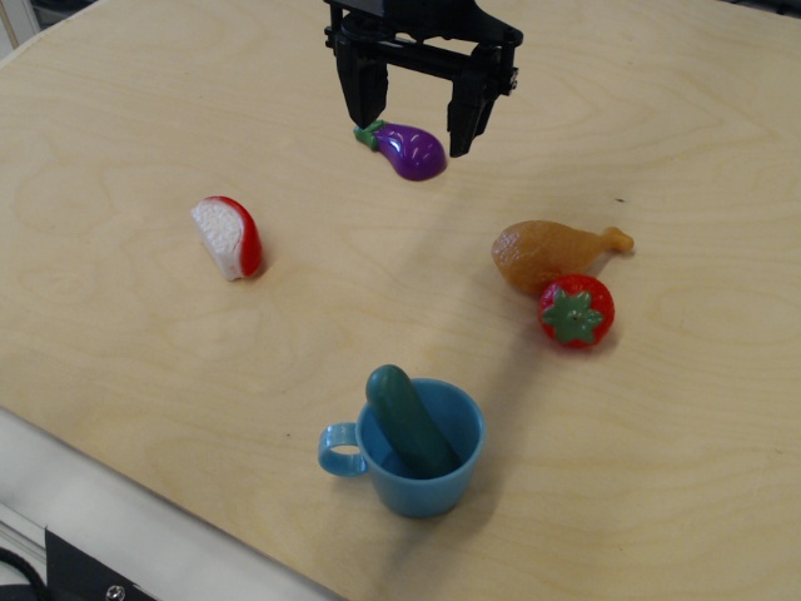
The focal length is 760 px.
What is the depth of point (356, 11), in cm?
36.3
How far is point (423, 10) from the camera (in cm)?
34.3
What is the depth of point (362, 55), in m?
0.376
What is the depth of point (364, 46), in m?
0.378
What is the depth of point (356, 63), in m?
0.377
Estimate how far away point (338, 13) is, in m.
0.378
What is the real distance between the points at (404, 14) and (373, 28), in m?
0.041
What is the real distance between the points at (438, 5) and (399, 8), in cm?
1.8
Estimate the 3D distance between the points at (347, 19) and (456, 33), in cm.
6.3
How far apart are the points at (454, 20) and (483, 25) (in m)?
0.014
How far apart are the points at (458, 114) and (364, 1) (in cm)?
7.1
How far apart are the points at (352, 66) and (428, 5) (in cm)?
5.6
